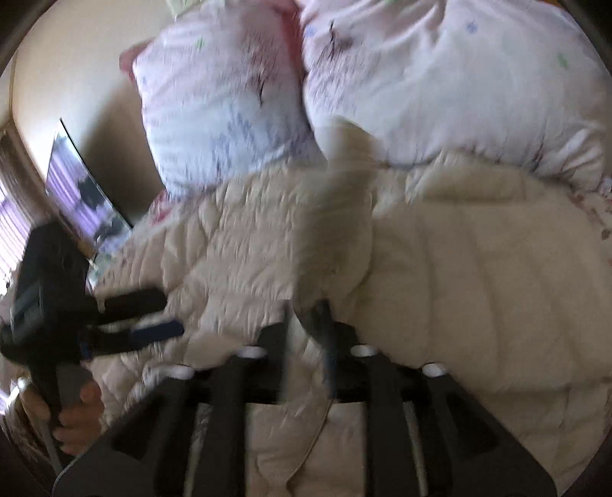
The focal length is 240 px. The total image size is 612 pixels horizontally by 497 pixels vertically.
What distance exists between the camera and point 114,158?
593 millimetres

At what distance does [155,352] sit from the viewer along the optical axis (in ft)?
0.712

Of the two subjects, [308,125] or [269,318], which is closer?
[269,318]

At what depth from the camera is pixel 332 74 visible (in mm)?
235

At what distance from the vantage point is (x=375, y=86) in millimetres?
217

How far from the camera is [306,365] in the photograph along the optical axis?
0.181m

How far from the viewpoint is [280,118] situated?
30.6 centimetres

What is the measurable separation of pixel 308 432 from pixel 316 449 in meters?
0.016

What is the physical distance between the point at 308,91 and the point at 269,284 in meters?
0.266

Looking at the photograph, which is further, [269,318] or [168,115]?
[168,115]

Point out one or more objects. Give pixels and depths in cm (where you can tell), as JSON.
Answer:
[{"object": "jacket", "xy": [477, 275], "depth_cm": 17.5}, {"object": "sleeve", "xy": [344, 183]}]

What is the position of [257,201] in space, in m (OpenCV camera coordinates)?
(-0.069, -0.073, 0.319)

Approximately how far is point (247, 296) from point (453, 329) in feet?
0.683

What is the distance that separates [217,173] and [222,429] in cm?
42.4

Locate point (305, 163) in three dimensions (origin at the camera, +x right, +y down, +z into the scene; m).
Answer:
(-0.002, -0.134, 0.331)

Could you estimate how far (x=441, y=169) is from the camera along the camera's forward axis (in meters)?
0.229

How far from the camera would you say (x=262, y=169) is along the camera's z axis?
0.340m

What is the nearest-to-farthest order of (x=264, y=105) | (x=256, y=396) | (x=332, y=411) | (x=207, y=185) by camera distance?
(x=256, y=396), (x=332, y=411), (x=264, y=105), (x=207, y=185)
